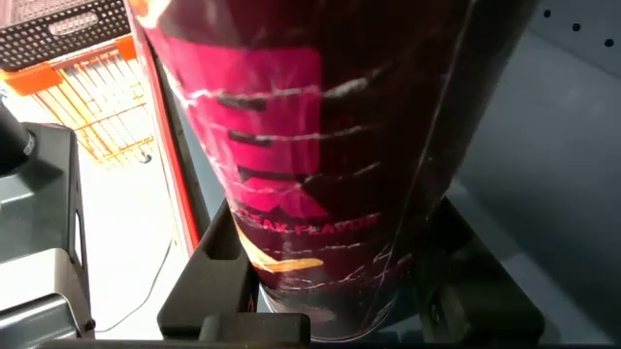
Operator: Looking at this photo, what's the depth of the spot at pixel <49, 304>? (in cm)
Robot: 29.6 cm
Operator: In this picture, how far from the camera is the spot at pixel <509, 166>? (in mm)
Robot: 201 mm
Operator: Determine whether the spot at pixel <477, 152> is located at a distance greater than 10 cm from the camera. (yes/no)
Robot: Yes
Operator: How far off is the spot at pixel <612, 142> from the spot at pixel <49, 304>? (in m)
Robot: 0.474 m
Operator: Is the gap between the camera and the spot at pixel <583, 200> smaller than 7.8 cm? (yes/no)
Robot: No
